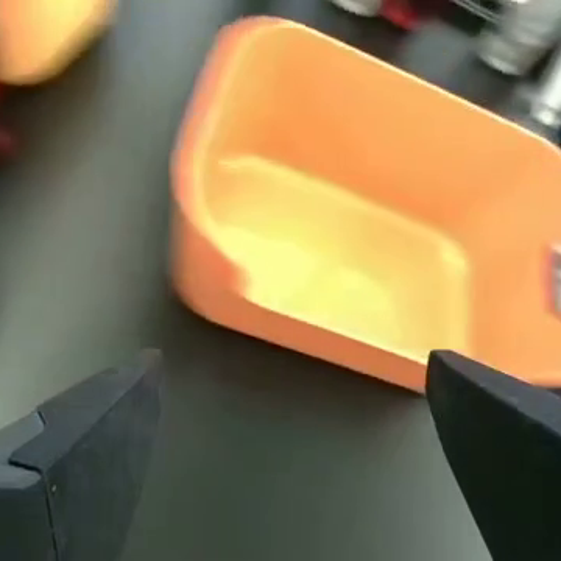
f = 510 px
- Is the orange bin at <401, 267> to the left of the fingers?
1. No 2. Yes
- 1
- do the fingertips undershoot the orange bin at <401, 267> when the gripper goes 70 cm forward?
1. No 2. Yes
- 1
